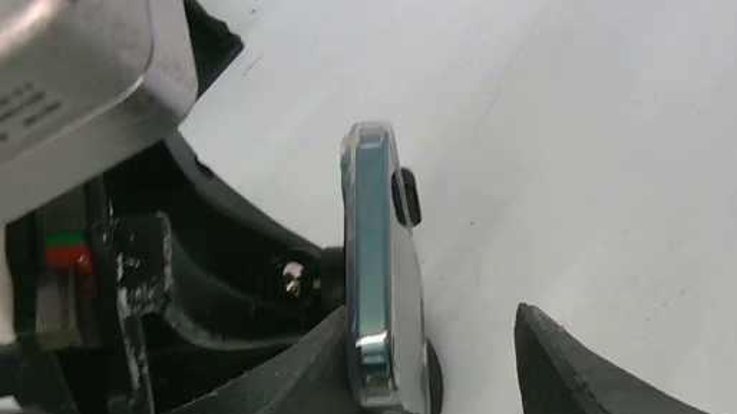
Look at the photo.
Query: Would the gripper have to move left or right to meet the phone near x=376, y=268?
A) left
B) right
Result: A) left
